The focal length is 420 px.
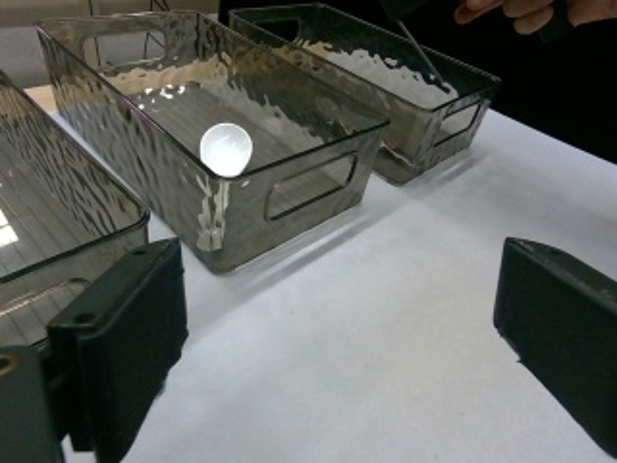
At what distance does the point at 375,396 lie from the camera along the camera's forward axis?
0.737 ft

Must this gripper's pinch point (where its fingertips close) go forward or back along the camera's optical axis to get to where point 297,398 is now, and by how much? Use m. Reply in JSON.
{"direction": "forward", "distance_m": 0.103}

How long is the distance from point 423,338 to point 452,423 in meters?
0.053

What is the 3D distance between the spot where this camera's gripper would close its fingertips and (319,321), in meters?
0.149

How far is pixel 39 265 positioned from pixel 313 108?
0.256 m

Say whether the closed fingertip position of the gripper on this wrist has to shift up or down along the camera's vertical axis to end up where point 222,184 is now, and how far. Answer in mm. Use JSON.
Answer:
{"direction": "up", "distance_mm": 32}

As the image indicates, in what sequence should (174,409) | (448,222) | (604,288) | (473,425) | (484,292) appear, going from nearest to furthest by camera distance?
1. (604,288)
2. (174,409)
3. (473,425)
4. (484,292)
5. (448,222)

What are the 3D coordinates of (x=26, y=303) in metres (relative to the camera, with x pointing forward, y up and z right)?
(0.166, -0.029, -0.113)

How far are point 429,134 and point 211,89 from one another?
9.50 inches

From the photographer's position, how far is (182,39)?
1.415ft

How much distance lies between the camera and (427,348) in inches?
10.01

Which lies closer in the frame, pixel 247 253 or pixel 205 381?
pixel 205 381

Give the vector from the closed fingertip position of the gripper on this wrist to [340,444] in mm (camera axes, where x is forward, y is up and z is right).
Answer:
(89, -96, 6)

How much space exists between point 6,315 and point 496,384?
25.0cm

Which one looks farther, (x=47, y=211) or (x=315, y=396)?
(x=47, y=211)

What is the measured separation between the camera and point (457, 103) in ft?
1.202

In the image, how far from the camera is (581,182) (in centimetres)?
45.3

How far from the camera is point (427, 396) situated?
0.754ft

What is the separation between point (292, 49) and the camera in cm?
40.3

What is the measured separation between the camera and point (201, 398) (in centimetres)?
20.7

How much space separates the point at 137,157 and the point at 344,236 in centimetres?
15.7

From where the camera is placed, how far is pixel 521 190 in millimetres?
419

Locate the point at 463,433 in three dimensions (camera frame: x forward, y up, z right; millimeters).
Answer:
(217, -105, 81)

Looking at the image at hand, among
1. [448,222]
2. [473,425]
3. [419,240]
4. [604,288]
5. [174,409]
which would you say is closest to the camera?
[604,288]

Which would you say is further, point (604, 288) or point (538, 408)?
point (538, 408)

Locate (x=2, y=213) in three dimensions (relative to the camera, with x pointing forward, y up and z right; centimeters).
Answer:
(27.2, 1.2, -20.0)

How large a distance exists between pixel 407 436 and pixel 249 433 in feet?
0.261
